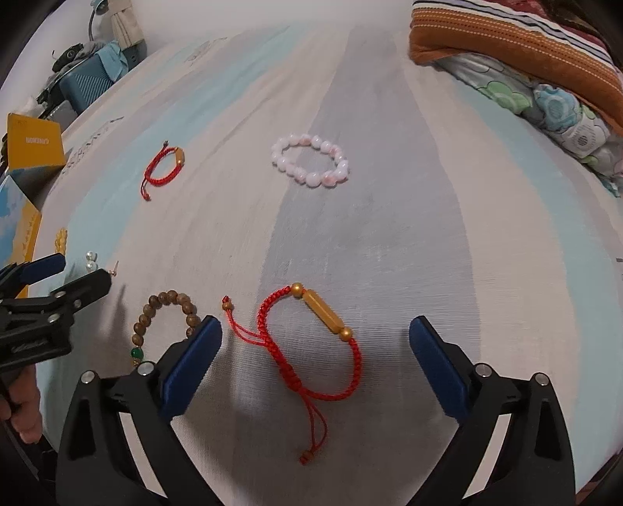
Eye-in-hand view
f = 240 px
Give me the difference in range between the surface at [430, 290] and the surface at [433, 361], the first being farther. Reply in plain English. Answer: Roughly 6.2 cm farther from the camera.
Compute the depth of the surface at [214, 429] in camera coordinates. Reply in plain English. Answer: Close to 10.2 cm.
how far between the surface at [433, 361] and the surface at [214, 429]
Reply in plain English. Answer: approx 12.4 cm
